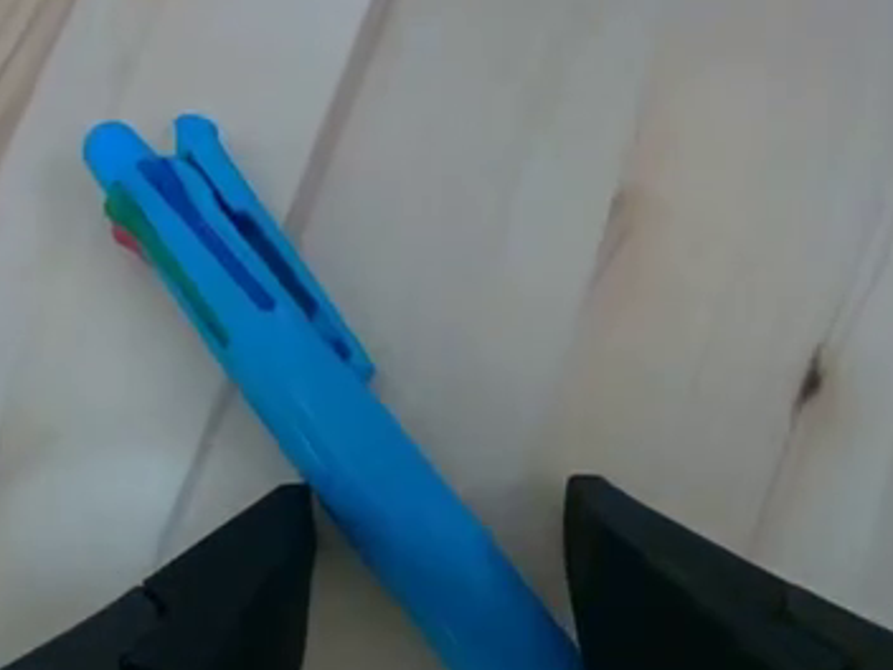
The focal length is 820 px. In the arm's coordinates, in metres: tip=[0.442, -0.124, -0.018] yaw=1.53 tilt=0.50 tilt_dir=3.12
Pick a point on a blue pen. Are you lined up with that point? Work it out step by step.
Blue pen: pixel (313, 399)
Where the gripper would land: (442, 524)
Gap right in the picture: about -0.016 m
Gap up in the picture: about 0.013 m
Picture right, in the arm's axes = (cos(yaw), sin(yaw)) = (cos(1.53), sin(1.53)) = (0.041, 0.999)
Picture up, in the arm's axes = (-sin(yaw), cos(yaw)) = (-0.999, 0.041)
Move = gap right * picture right + gap up * picture up = -0.016 * (0.041, 0.999) + 0.013 * (-0.999, 0.041) = (-0.014, -0.015) m
New position = tip + move = (0.442, -0.124) + (-0.014, -0.015) = (0.428, -0.139) m
Length of the move = sqrt((-0.014)^2 + (-0.015)^2) = 0.021 m
Lined up (within 0.02 m)? 0.021 >= 0.02, so no
